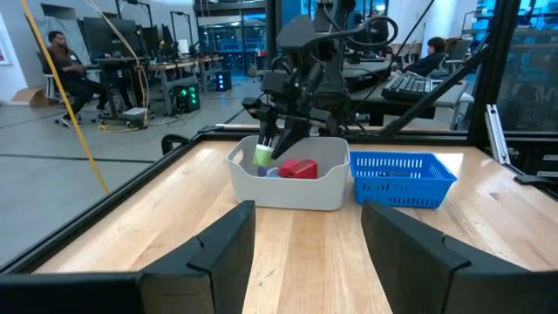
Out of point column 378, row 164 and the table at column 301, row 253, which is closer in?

The nearer one is the table at column 301, row 253.

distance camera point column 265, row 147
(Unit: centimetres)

Close to 49.4 cm.

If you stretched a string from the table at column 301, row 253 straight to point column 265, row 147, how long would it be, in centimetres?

Roughly 20.2 cm in a straight line.

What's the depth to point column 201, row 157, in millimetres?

About 680 mm from the camera.

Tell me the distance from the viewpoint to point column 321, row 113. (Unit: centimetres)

Point column 321, row 113 sits about 46.4 cm away.

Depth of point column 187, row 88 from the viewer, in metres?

4.453 m.

